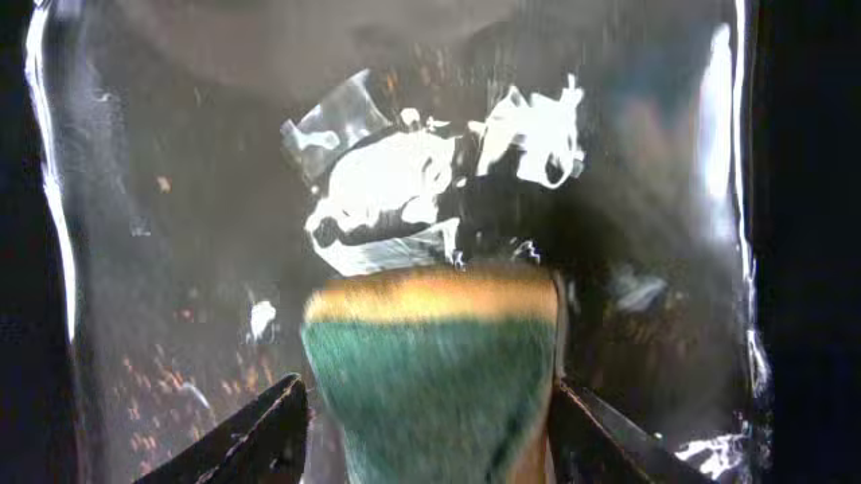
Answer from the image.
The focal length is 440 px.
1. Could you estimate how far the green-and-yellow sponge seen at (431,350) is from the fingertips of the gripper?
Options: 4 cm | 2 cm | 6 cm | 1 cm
2 cm
